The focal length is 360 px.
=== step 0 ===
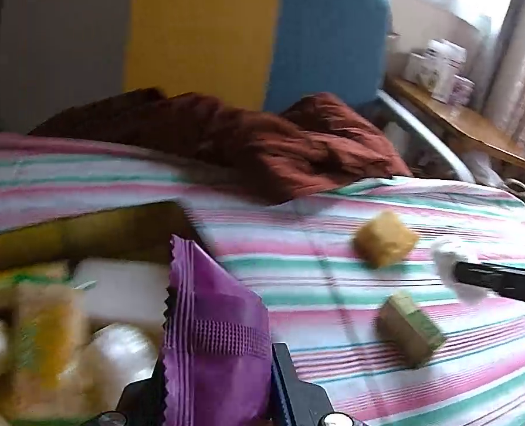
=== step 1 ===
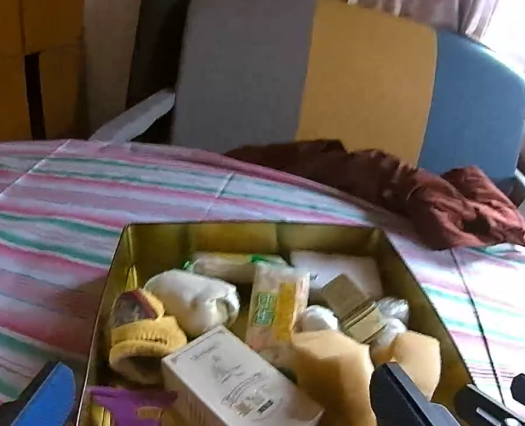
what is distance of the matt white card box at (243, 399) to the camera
About 0.191 m.
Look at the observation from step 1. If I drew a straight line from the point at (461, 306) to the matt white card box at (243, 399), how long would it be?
Looks like 0.319 m.
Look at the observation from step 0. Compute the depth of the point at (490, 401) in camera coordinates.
That's 0.278 m.
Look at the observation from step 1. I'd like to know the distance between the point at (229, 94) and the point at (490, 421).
1.035 m
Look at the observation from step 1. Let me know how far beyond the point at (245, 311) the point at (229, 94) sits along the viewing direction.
0.703 m more distance.
